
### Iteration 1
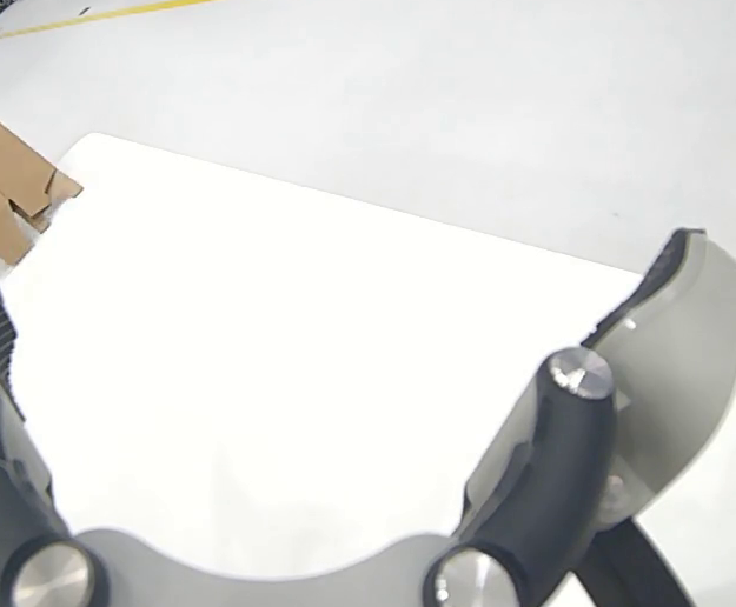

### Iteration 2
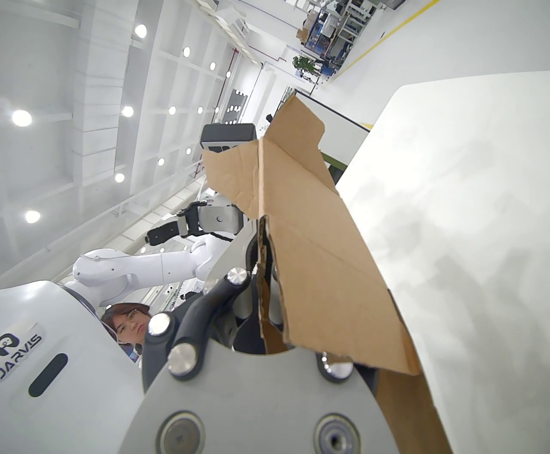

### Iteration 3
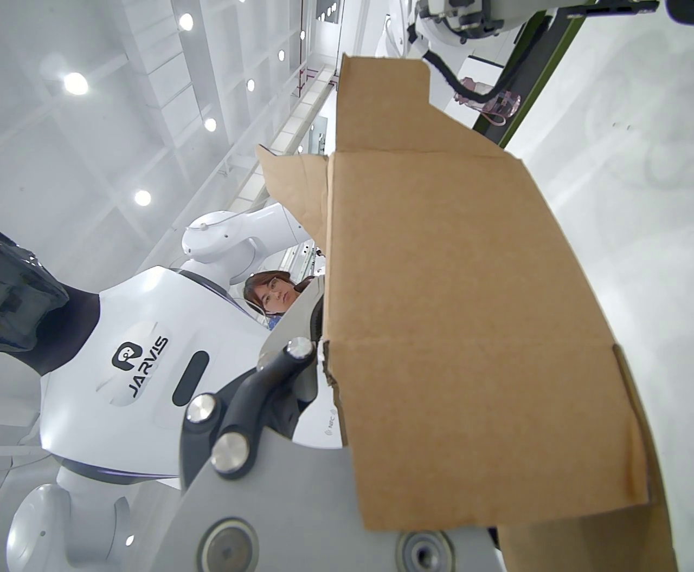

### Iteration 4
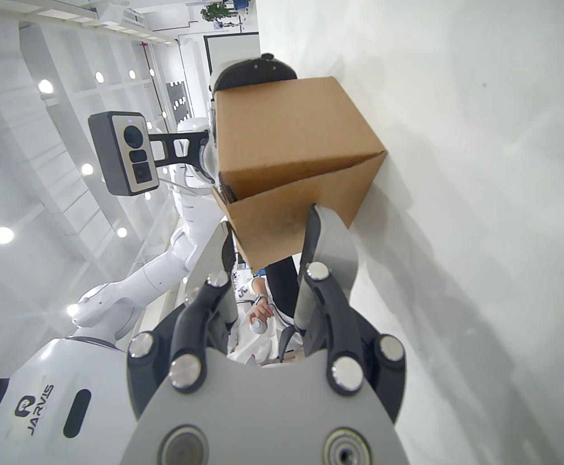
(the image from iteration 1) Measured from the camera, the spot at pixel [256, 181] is 509 mm away.
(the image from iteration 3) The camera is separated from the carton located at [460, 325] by 64 mm.
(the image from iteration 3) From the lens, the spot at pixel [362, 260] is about 74 mm away.
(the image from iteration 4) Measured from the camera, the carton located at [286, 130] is 106 mm away.
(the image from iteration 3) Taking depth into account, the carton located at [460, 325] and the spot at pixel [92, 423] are 404 mm apart.
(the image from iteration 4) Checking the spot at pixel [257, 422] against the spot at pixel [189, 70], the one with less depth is the spot at pixel [257, 422].
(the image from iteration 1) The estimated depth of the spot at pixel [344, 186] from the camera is 1441 mm.
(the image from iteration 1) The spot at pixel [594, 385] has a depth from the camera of 79 mm.
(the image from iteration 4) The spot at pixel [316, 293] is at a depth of 81 mm.
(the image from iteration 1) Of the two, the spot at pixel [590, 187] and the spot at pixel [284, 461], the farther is the spot at pixel [590, 187].
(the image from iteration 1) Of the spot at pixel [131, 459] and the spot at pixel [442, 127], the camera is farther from the spot at pixel [442, 127].
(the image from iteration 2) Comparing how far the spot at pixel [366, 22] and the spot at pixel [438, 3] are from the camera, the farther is the spot at pixel [366, 22].
